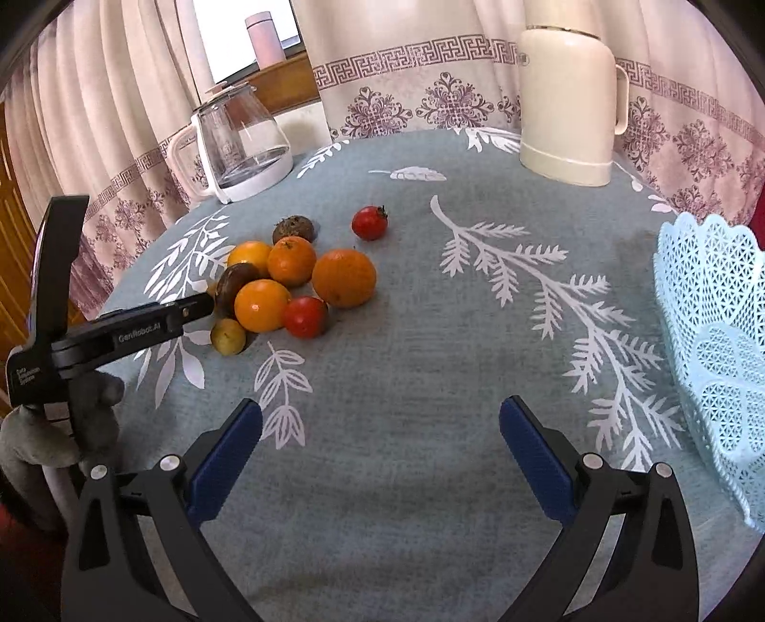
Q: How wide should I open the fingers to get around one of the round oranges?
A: 0.041 m.
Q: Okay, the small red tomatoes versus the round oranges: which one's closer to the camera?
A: The round oranges.
